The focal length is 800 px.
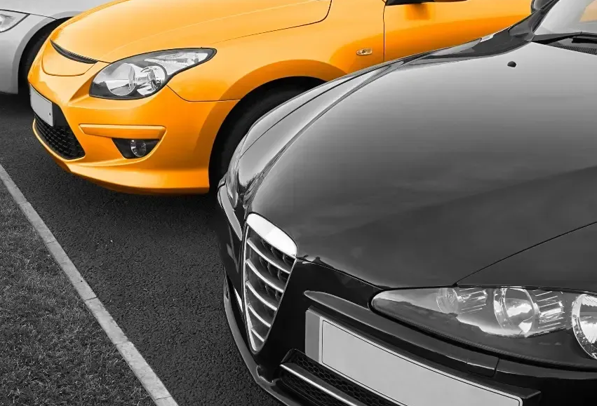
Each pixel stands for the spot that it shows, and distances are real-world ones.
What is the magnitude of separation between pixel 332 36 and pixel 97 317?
180cm

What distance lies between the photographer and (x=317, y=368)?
1992mm

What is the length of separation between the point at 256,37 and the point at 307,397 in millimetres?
2188

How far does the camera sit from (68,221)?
4.05 meters

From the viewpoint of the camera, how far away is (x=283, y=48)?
3811 mm

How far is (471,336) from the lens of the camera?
171cm

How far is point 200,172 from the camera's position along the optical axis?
3.77 metres

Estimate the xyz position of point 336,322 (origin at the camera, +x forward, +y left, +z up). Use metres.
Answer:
(1.87, -0.09, -0.28)

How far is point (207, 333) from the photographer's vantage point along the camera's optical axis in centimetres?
304

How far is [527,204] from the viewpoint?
1879mm

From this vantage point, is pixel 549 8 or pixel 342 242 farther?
pixel 549 8

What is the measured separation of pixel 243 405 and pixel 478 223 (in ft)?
3.79

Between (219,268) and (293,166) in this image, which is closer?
(293,166)

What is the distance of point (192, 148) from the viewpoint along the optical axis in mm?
3713

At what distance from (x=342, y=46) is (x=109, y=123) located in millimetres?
1202

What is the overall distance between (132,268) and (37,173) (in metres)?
1.57

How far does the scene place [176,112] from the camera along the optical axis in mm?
3663

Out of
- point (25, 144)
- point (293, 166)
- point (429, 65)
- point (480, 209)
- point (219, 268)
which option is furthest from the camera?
point (25, 144)

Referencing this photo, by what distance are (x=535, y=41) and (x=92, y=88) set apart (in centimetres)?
209

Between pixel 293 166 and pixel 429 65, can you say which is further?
pixel 429 65

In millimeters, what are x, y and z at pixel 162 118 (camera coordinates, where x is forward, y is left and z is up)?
(3652, 631, 390)

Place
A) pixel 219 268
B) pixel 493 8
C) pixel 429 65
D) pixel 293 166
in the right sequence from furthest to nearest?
1. pixel 493 8
2. pixel 219 268
3. pixel 429 65
4. pixel 293 166

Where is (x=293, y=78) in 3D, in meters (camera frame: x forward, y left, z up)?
(3.91, 0.02, 0.61)
